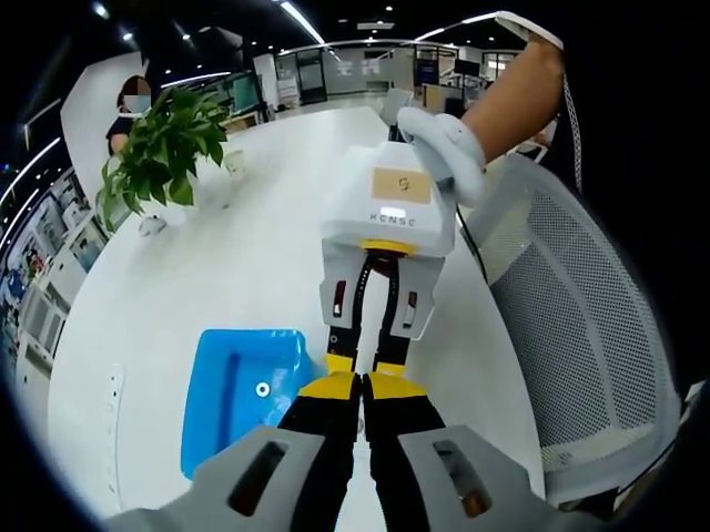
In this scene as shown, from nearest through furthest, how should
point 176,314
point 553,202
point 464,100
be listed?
point 553,202 < point 176,314 < point 464,100

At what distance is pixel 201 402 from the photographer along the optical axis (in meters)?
0.164

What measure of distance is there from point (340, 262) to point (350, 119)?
1.129 metres

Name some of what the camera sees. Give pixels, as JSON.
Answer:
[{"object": "mesh-backed office chair", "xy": [577, 334]}]

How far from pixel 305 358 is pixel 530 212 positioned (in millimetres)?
332

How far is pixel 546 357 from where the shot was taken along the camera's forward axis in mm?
205

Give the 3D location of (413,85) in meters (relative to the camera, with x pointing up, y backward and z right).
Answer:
(4.501, -4.445, 1.302)

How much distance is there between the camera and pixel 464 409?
184 mm

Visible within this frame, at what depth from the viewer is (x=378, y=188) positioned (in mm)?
96

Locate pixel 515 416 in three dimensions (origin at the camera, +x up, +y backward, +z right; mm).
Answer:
(-154, -166, 159)

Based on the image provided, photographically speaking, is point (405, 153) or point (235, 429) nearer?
point (405, 153)

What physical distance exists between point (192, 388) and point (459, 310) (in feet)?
1.009

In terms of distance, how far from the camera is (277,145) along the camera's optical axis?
80.0 centimetres

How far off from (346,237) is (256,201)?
46.6cm

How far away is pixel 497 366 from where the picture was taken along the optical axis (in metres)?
0.209

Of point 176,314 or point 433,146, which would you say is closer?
point 433,146

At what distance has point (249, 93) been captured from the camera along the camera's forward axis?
115.6cm

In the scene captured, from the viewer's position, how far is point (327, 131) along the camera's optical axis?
2.836 ft
